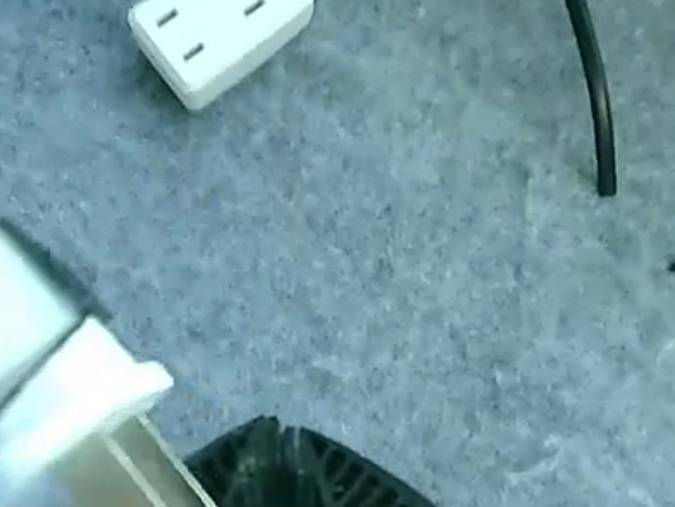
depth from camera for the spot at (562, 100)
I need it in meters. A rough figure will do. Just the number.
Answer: 0.24
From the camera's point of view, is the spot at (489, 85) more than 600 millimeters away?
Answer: no
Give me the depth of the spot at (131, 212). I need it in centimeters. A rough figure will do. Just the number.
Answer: 24
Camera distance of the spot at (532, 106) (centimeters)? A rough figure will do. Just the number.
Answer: 24
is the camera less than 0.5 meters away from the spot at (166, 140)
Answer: yes
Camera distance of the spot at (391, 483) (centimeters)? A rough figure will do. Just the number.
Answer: 11
